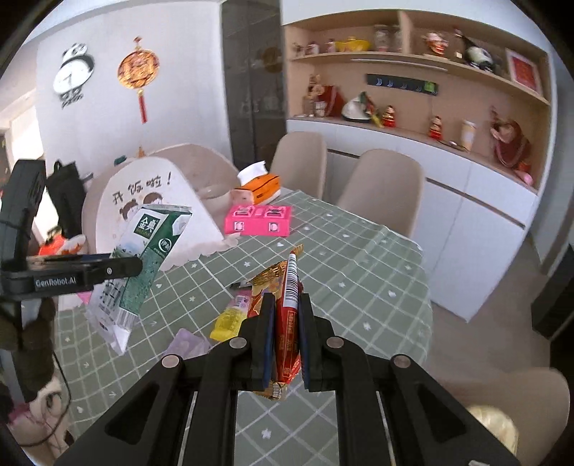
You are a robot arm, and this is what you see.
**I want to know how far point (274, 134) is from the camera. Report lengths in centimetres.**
~160.9 cm

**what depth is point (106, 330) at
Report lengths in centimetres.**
~14.8 cm

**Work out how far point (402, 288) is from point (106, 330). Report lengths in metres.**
~0.493 m

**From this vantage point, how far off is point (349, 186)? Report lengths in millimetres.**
~1041 mm

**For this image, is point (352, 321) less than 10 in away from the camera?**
nope

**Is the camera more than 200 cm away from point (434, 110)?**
nope

